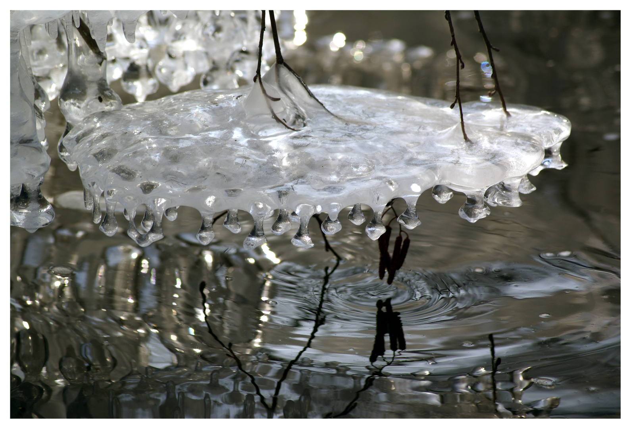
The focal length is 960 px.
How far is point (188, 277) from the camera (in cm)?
63.6
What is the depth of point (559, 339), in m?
0.568
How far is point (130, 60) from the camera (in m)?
0.740
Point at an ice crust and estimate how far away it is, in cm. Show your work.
Position in the image: (306, 159)
Edges: (67, 159), (560, 144)
Size in the image = sqrt((560 - 67)^2 + (159 - 144)^2) = 493 px
Actual size: about 26.0 cm
Depth = focal length * actual size / size in the image = 960 * 26.0 / 493 = 50.6 cm
